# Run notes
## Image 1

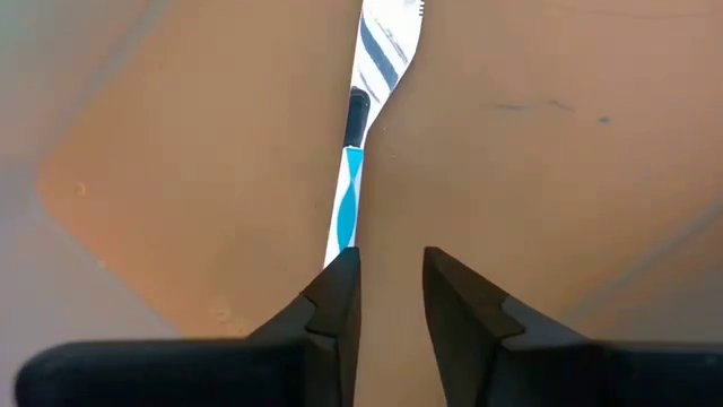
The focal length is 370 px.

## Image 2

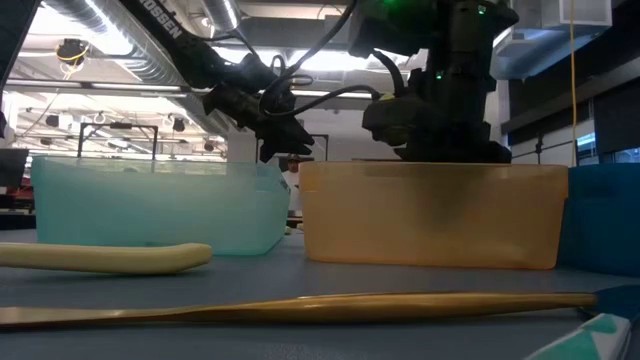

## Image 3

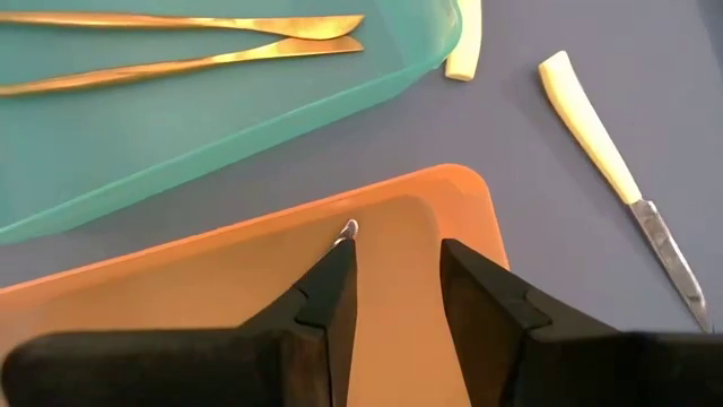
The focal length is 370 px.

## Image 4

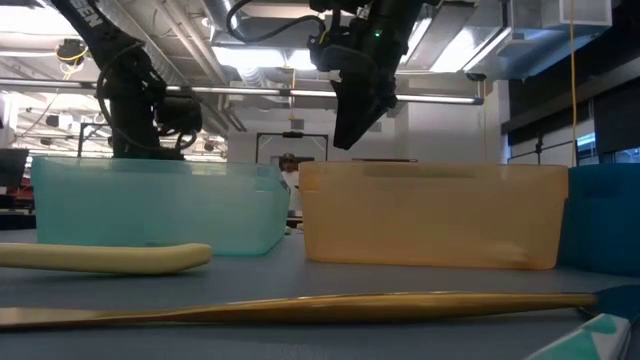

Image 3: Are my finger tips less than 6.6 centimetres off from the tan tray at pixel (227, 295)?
no
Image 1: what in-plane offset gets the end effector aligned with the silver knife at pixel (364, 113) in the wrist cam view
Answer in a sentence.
Move 0.9 centimetres to the left and 4.2 centimetres up to align with the silver knife at pixel (364, 113).
